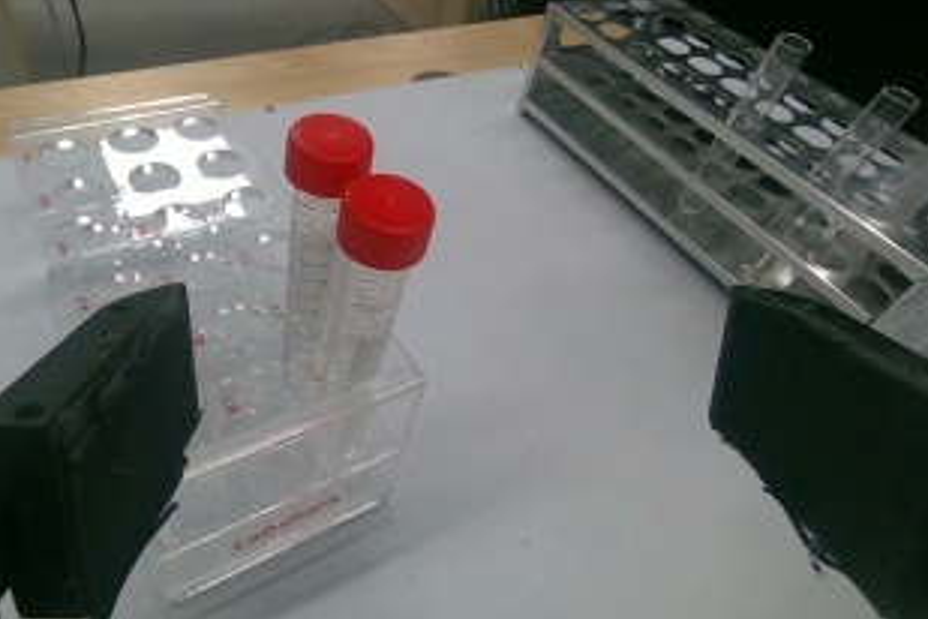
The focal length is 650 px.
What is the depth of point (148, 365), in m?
0.080
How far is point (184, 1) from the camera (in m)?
1.970
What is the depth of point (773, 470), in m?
0.086
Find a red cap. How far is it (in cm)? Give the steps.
Position in the image: (328, 142)
Edges: (286, 156), (370, 156)
Size in pixels = 370 - 286 = 84 px
True size ≈ 2.0 cm
Depth = focal length · true size / size in pixels = 650 · 2.0 / 84 = 15.5 cm
